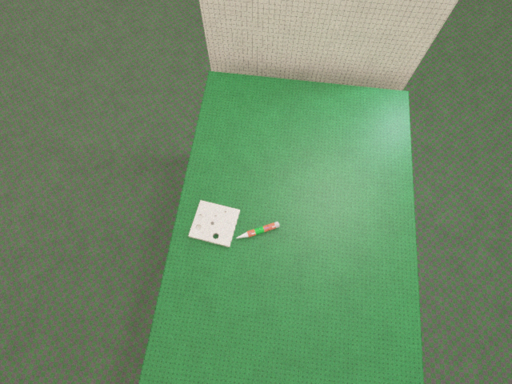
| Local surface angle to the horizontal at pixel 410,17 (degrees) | 90° |
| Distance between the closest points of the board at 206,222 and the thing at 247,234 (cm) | 0.9 cm |
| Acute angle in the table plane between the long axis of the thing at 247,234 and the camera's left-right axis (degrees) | 19° |
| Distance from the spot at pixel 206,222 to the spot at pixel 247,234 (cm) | 10.2 cm |
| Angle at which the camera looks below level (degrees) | 68° |
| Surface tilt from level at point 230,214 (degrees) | 1° |
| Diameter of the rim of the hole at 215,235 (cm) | 1.5 cm |
